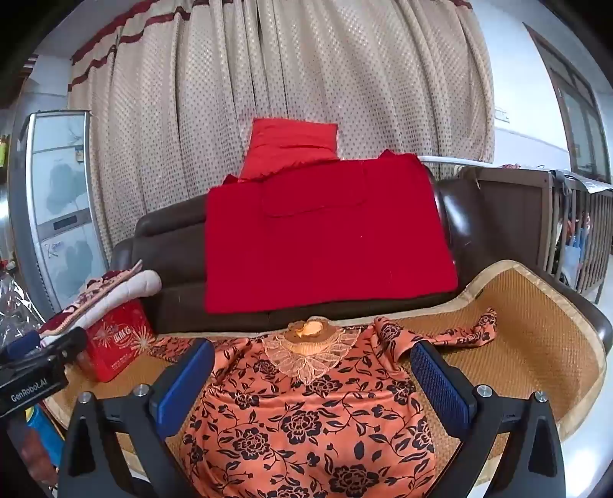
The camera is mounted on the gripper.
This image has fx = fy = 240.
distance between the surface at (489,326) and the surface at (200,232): 100.3 centimetres
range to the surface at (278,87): 94.3 centimetres
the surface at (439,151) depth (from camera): 100.9 centimetres
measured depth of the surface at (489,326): 46.2 centimetres
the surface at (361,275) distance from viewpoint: 71.7 centimetres
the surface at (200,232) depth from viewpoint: 83.0 centimetres
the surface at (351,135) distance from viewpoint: 105.8 centimetres
